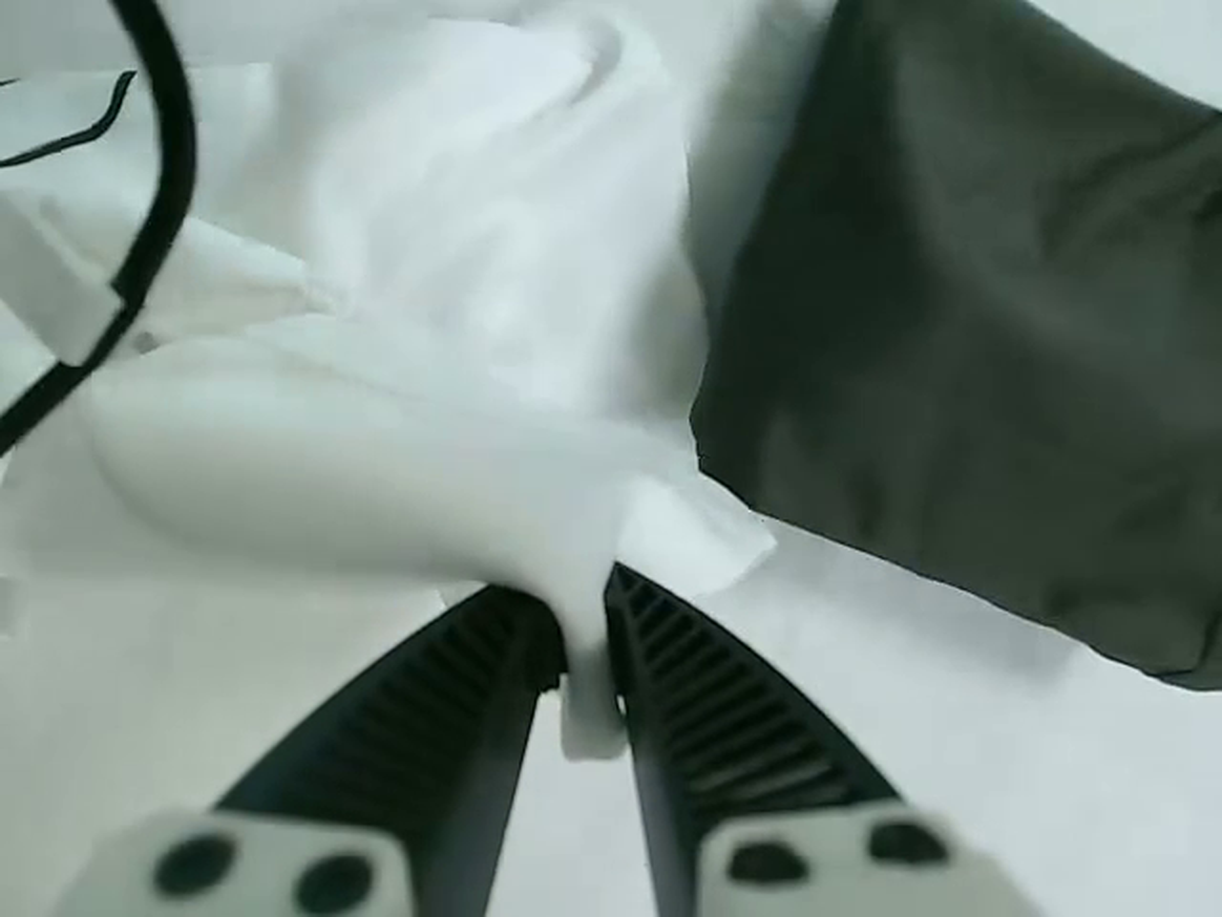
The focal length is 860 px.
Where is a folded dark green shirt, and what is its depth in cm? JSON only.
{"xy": [974, 325], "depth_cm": 19.9}
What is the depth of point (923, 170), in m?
0.20
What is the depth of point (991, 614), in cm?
25.5
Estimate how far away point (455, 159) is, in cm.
22.2
